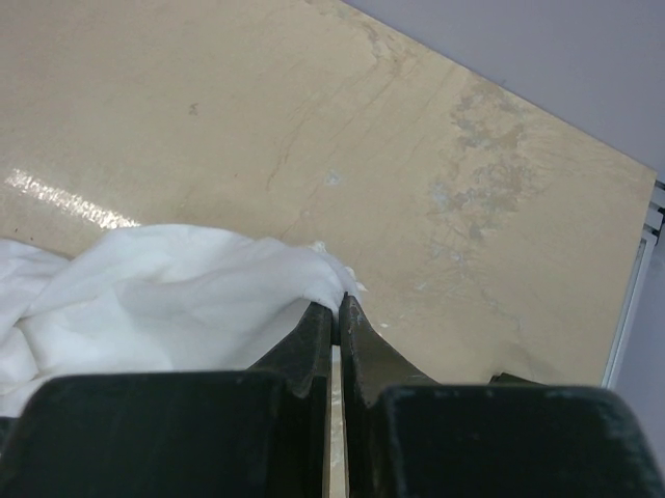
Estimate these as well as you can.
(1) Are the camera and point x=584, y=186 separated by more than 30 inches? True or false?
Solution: false
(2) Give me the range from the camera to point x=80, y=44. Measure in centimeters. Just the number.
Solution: 36.3
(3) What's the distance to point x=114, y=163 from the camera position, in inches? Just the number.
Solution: 14.0
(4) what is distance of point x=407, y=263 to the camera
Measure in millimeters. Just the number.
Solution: 394
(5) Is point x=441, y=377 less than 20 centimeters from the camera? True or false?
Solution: false
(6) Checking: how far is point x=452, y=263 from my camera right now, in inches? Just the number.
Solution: 15.9
